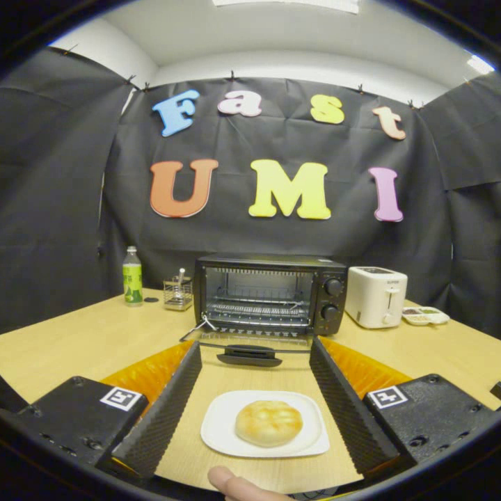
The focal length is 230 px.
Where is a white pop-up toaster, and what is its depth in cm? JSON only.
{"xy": [376, 284], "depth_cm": 49.8}
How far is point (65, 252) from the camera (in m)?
0.663
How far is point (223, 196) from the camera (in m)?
0.902
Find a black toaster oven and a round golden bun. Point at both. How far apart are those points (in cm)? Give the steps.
Black toaster oven: at (273, 294), depth: about 67.9 cm
Round golden bun: at (267, 422), depth: about 18.9 cm
Offset in the image plane: about 9.4 cm
Depth offset = 67.9 - 18.9 = 49.0 cm
Straight-line distance = sqrt(offset in the image plane^2 + depth offset^2) = sqrt(9.4^2 + 49.0^2) = 49.9 cm
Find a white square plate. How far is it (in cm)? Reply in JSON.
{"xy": [218, 419], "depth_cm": 21.2}
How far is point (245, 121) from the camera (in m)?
0.920
